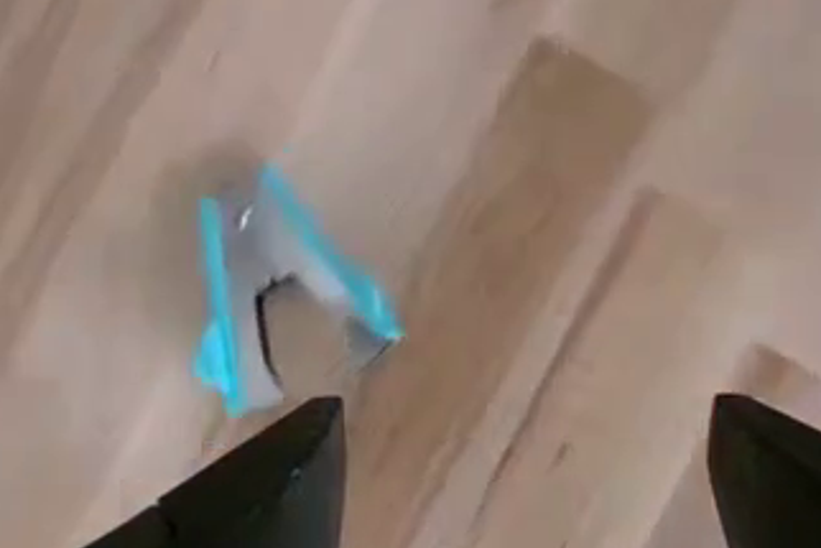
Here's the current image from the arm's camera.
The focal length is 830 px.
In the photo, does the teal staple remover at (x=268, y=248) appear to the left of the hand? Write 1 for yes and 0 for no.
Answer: 1
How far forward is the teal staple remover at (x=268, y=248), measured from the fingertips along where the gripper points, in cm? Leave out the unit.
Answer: 9.8
